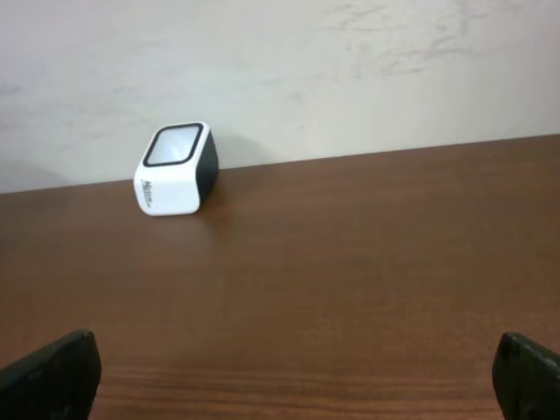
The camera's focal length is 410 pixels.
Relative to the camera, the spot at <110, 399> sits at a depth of 0.32 metres.
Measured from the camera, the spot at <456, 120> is 0.59 metres away.
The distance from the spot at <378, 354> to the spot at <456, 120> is 0.42 metres.
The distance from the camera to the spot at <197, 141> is 0.57 metres.
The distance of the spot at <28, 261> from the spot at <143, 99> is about 0.28 metres.
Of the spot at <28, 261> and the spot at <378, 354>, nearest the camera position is the spot at <378, 354>.
